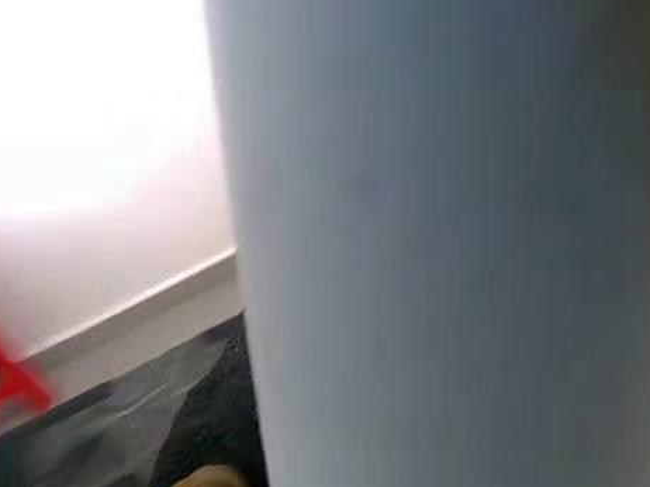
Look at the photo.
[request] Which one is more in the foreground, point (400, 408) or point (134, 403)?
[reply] point (400, 408)
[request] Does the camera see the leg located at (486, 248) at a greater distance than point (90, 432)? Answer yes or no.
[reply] no
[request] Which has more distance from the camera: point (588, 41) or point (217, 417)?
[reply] point (217, 417)
